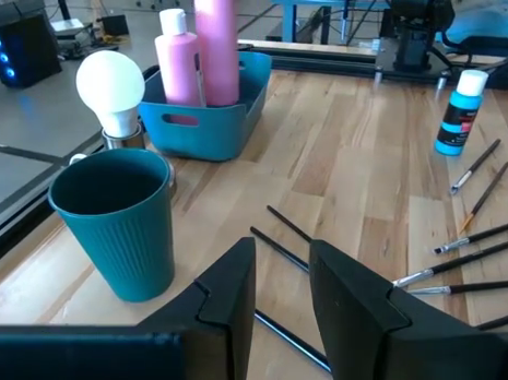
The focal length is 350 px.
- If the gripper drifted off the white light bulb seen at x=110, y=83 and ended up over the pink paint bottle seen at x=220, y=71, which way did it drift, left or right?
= right
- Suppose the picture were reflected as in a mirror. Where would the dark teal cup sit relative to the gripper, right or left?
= right
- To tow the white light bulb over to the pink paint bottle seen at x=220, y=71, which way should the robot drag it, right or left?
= right
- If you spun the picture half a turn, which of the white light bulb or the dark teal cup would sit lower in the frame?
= the white light bulb
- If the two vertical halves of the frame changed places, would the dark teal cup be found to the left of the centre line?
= no
